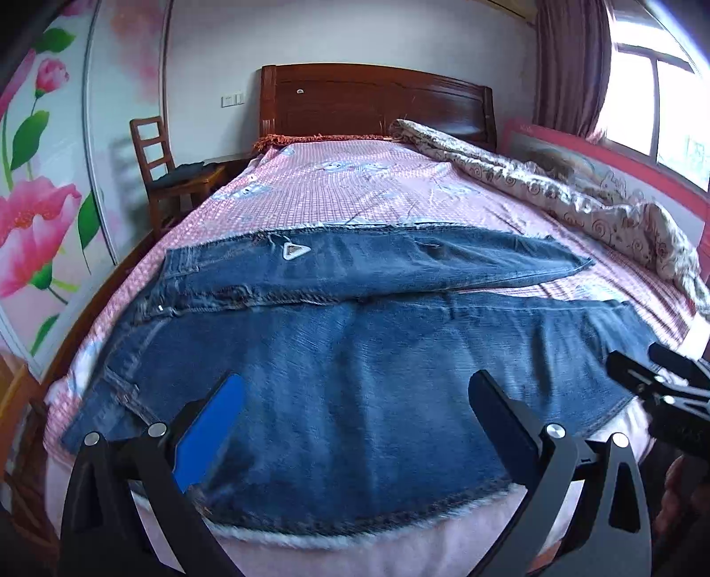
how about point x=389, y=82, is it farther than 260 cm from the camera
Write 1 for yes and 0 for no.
0
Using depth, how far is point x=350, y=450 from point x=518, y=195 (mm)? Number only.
951
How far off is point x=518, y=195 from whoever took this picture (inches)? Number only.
30.5
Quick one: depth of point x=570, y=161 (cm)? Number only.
108.6
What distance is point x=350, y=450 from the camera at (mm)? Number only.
165
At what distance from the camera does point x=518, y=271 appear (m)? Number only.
0.337
